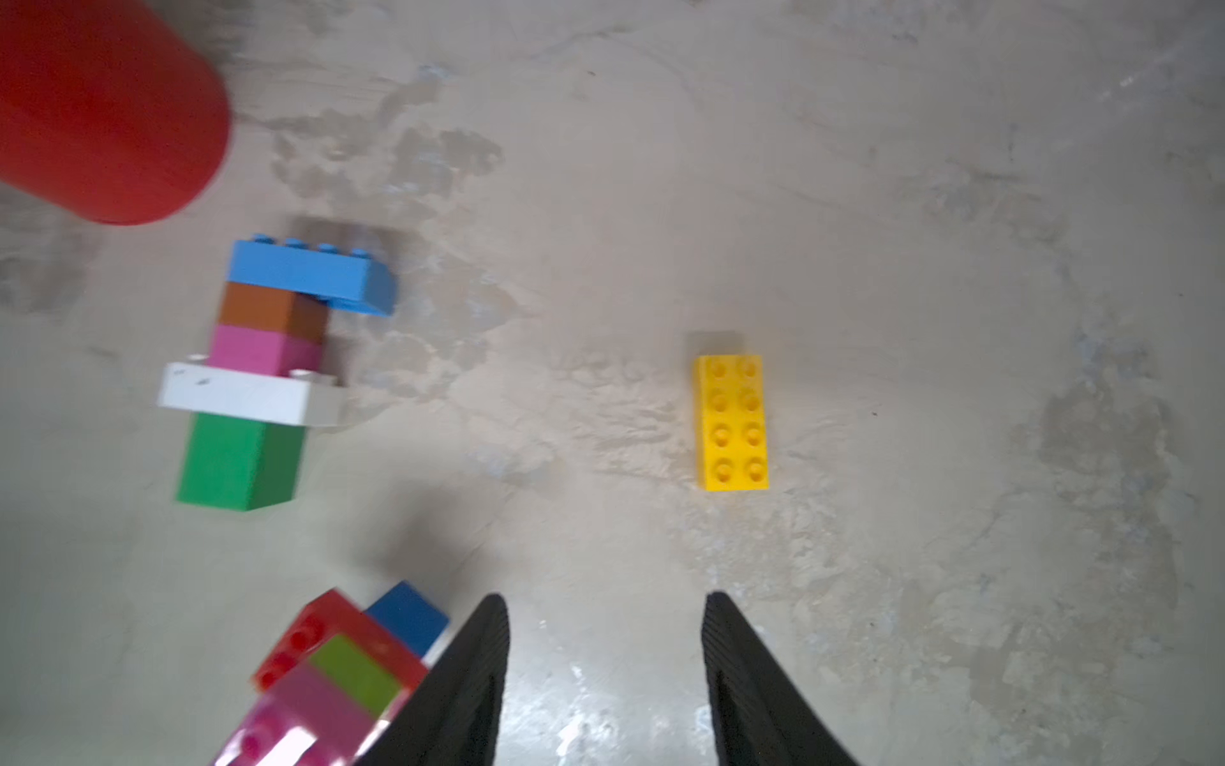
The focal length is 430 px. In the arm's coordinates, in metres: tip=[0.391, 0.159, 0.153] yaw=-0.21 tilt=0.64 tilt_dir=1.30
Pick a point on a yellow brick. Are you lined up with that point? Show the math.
Yellow brick: pixel (729, 419)
Going straight down, the gripper lands at: (596, 527)
Gap right in the image ≈ 0.067 m
Gap up in the image ≈ 0.053 m
Image right, in the arm's axes = (cos(yaw), sin(yaw)) = (cos(-0.21), sin(-0.21)) = (0.978, -0.208)
Image up, in the arm's axes = (-sin(yaw), cos(yaw)) = (0.208, 0.978)
Move = gap right · image right + gap up · image up = 0.067 · (0.978, -0.208) + 0.053 · (0.208, 0.978) = (0.077, 0.038) m
Target = tip + move = (0.391, 0.159) + (0.077, 0.038) = (0.468, 0.197) m
Length of the move = √(0.077² + 0.038²) = 0.086 m
Lined up (within 0.02 m)? 0.086 ≥ 0.02, so no
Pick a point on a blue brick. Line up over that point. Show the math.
Blue brick: pixel (410, 618)
Going straight down, the gripper lands at: (596, 527)
Gap right in the image ≈ -0.090 m
Gap up in the image ≈ -0.037 m
Image right, in the arm's axes = (cos(yaw), sin(yaw)) = (cos(-0.21), sin(-0.21)) = (0.978, -0.208)
Image up, in the arm's axes = (-sin(yaw), cos(yaw)) = (0.208, 0.978)
Move = gap right · image right + gap up · image up = -0.090 · (0.978, -0.208) + (-0.037) · (0.208, 0.978) = (-0.096, -0.017) m
Target = tip + move = (0.391, 0.159) + (-0.096, -0.017) = (0.295, 0.142) m
Length of the move = √((-0.096)² + (-0.017)²) = 0.097 m
Lined up before the move (within 0.02 m)? 0.097 ≥ 0.02, so no
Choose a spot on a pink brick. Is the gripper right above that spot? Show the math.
Pink brick: pixel (265, 352)
Going straight down, the gripper lands at: (596, 527)
Gap right in the image ≈ -0.157 m
Gap up in the image ≈ 0.079 m
Image right, in the arm's axes = (cos(yaw), sin(yaw)) = (cos(-0.21), sin(-0.21)) = (0.978, -0.208)
Image up, in the arm's axes = (-sin(yaw), cos(yaw)) = (0.208, 0.978)
Move = gap right · image right + gap up · image up = -0.157 · (0.978, -0.208) + 0.079 · (0.208, 0.978) = (-0.137, 0.110) m
Target = tip + move = (0.391, 0.159) + (-0.137, 0.110) = (0.254, 0.269) m
Length of the move = √((-0.137)² + 0.110²) = 0.176 m
Lined up (within 0.02 m)? 0.176 ≥ 0.02, so no
